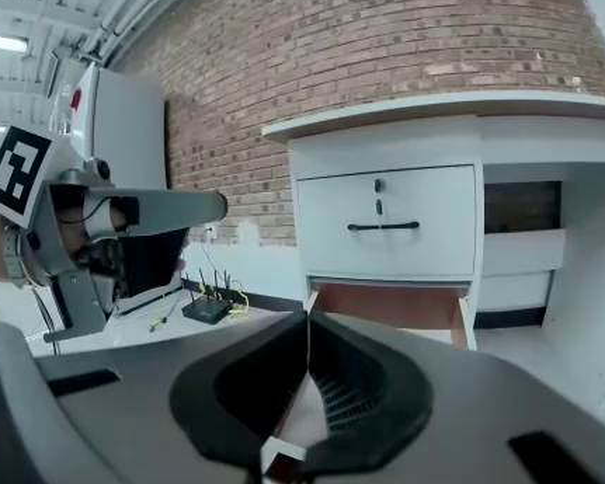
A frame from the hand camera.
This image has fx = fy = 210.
How far away from the viewer does point (x=291, y=296) sit?
Answer:
109.3 centimetres
How far away from the viewer does point (x=341, y=176) sit?
Answer:
34.6 centimetres
How far away from the viewer does point (x=139, y=129) sit?
Answer:
107.5 centimetres
How far away from the viewer does point (x=468, y=166) sit?
Answer:
25.5 centimetres
How far away from the viewer does point (x=371, y=286) sit?
Answer:
37.4 centimetres
How far away from the viewer does point (x=267, y=268) sit?
Answer:
114.5 centimetres
What depth would a depth sensor at the camera report for point (x=399, y=90)?
Answer:
67.3 centimetres
